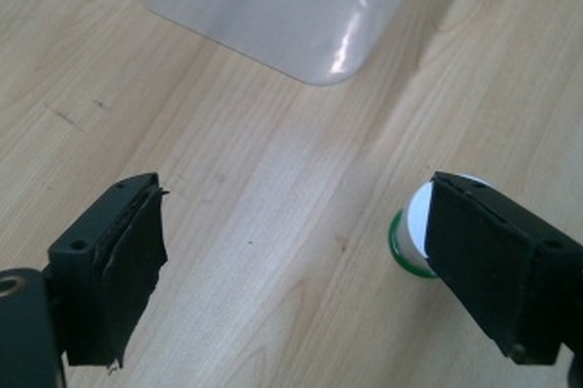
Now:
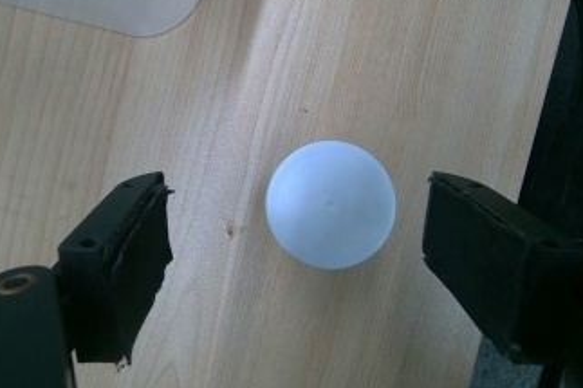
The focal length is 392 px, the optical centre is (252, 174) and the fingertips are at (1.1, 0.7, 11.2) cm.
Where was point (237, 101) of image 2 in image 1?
[373, 147]
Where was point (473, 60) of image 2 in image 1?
[580, 161]
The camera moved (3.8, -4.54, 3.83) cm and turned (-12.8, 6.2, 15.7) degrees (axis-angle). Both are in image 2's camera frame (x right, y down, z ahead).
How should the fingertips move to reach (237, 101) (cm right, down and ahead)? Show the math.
In image 1: (373, 147)
Lens distortion: small
Without the rotation = (373, 147) rotated by (12.8, -6.2, -15.7) degrees = (309, 32)
Disparity in x = 309 - 237 = 72 px
Pixels from centre = 309 - 252 = 57 px
Depth = (focal length · move right - pixels from centre · move ahead) / disparity = (392 · 3.8 - 57 · 3.83) / 72 = (1489.6 - 218.31) / 72 = 1271.29 / 72 = 17.7 cm
Right of the camera = (x - centre x) · depth / focal length = (237 - 252) · 17.7 / 392 = -0.7 cm
Down from the camera = (y - centre y) · depth / focal length = (101 - 174) · 17.7 / 392 = -3.3 cm
Offset = (right, down, depth) - fingertips = (-0.7, -3.3, 17.7) - (1.1, 0.7, 11.2) = (-1.8, -4.0, 6.5) cm
Between the fingers? no
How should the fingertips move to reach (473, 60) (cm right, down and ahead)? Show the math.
In image 1: (580, 161)
Lens distortion: small
Without the rotation = (580, 161) rotated by (12.8, -6.2, -15.7) degrees = (503, -5)
Disparity in y = -5 - 60 = -65 px
Pixels from centre = -5 - 174 = -179 px
Depth = (focal length · move down - pixels from centre · move ahead) / disparity = (392 · (-4.54) - (-179) · 3.83) / (-65) = (-1779.68 - (-685.57)) / (-65) = -1094.11 / (-65) = 16.8 cm
Right of the camera = (x - centre x) · depth / focal length = (473 - 252) · 16.8 / 392 = 9.5 cm
Down from the camera = (y - centre y) · depth / focal length = (60 - 174) · 16.8 / 392 = -4.9 cm
Offset = (right, down, depth) - fingertips = (9.5, -4.9, 16.8) - (1.1, 0.7, 11.2) = (8.4, -5.6, 5.6) cm
Between the fingers? no
